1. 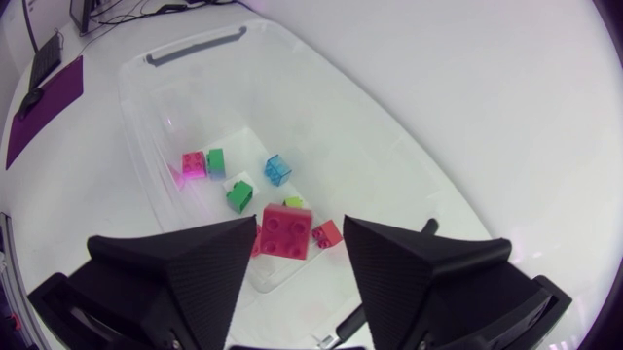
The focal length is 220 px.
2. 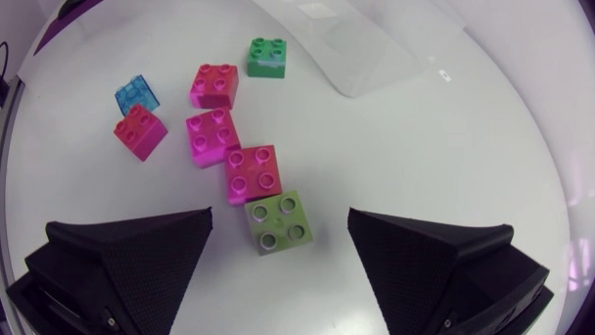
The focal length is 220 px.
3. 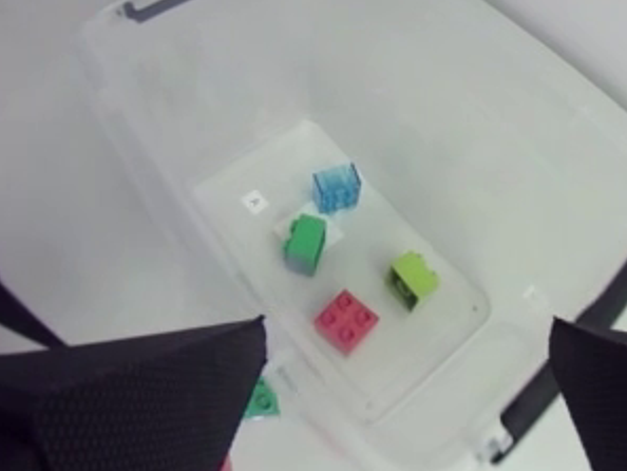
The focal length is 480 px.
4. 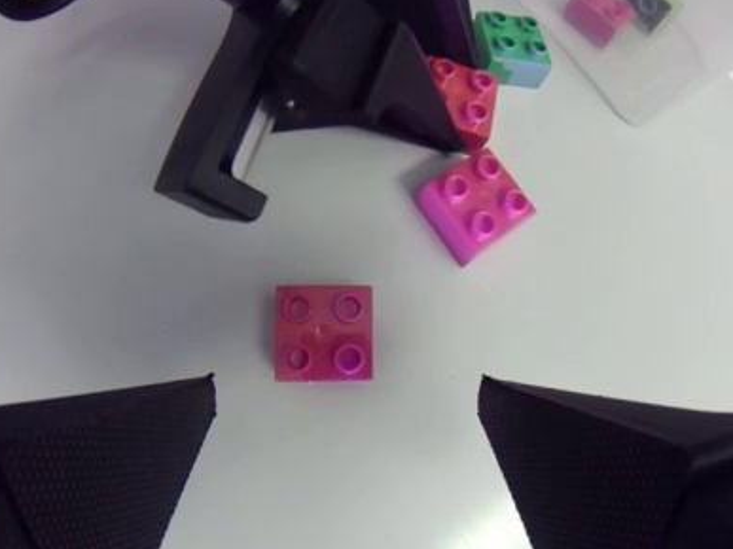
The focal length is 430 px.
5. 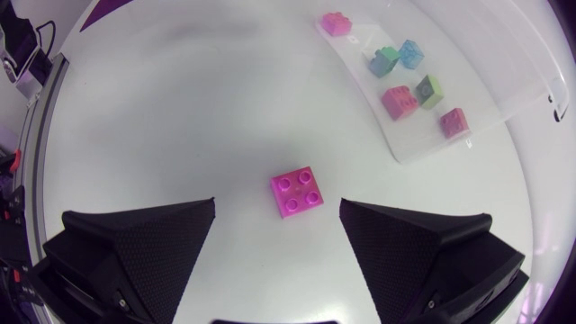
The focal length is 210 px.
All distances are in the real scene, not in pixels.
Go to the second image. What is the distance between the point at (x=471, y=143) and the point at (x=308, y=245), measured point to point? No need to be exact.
20 cm.
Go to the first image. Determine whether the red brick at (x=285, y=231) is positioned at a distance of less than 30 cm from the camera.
Yes.
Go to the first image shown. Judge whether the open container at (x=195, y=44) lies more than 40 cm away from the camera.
No.
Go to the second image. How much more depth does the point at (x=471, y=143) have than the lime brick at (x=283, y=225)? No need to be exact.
7 cm.
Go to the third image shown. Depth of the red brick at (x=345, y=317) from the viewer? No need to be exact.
32 cm.
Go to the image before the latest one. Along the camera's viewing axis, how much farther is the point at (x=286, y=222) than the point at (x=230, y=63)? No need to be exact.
7 cm.
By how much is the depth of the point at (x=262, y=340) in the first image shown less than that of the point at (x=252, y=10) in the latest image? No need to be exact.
5 cm.
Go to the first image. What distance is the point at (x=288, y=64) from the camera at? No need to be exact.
23 cm.
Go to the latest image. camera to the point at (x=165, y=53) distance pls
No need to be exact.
22 cm.
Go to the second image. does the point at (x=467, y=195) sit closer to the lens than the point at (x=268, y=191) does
No.
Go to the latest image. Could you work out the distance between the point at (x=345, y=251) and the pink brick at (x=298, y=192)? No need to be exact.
7 cm.
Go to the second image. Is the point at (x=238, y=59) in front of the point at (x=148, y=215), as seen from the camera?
No.
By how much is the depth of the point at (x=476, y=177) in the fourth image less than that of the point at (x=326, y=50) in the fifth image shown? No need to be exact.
8 cm.
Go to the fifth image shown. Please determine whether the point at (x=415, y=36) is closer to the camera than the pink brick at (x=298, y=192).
No.
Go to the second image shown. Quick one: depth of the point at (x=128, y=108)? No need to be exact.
14 cm.
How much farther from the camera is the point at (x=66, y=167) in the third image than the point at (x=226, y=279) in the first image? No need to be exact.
32 cm.
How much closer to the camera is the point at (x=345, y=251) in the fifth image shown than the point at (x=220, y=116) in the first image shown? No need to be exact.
14 cm.
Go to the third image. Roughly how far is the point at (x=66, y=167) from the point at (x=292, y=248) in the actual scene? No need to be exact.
23 cm.
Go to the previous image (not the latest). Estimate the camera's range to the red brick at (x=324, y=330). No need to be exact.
14 cm.
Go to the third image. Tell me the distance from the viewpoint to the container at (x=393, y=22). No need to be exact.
27 cm.
